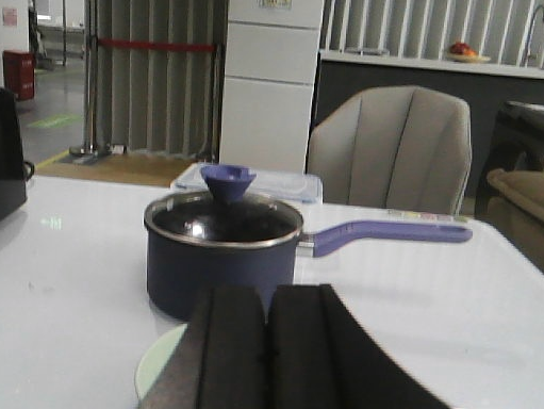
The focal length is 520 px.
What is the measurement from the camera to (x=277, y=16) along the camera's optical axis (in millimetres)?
3184

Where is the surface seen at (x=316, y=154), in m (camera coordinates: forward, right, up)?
(1.596, 0.136, 0.151)

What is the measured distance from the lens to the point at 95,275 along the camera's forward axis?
60.3 cm

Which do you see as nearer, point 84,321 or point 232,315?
point 232,315

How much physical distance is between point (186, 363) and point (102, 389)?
37.7 cm

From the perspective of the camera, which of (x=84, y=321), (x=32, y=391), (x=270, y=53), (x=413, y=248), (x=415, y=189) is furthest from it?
(x=270, y=53)

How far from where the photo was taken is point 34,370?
438 millimetres

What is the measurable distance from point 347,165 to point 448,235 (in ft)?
3.620

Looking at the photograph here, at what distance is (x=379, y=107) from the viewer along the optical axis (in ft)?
5.314

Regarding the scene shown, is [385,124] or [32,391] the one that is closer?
[32,391]

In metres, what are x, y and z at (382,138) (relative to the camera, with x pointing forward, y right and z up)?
(1.620, 0.341, 0.202)

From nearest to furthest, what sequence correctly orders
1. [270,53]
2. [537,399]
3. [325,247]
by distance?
[537,399] < [325,247] < [270,53]

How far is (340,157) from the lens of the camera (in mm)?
1622

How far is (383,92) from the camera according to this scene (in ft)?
5.335

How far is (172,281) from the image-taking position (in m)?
0.516

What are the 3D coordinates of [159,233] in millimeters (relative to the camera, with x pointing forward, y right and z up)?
(506, -109, -28)

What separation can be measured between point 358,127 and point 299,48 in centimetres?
176.0

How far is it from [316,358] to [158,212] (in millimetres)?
484

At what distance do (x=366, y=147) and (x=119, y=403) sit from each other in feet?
4.359

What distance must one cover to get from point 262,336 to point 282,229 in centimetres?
45.2

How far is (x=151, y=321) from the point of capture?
0.525 metres

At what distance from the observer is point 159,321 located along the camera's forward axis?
52.6cm

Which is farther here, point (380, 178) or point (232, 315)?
point (380, 178)
